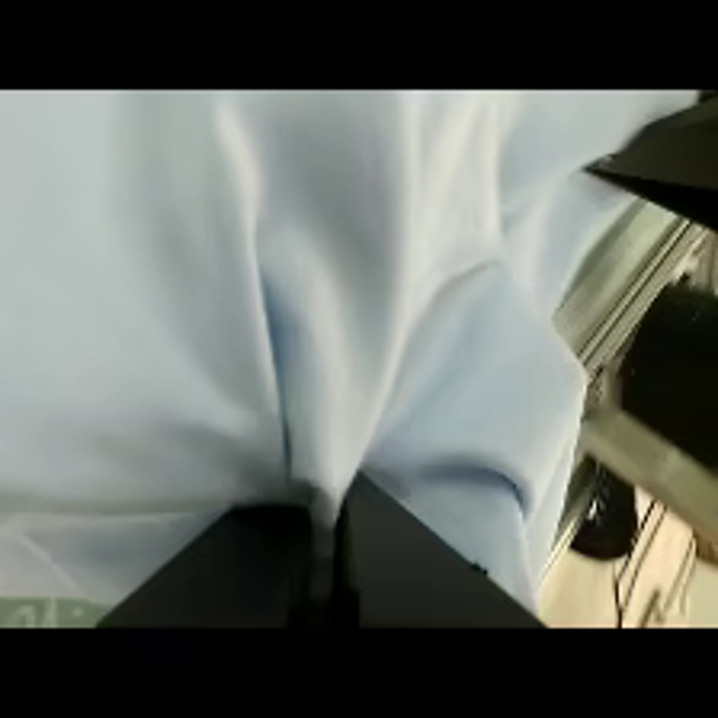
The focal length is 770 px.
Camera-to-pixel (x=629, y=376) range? 49.5 cm.
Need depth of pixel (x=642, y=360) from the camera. 50.0 cm.
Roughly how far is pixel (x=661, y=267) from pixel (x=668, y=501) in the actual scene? 18.6 cm.
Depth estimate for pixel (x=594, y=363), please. 49.1 cm.
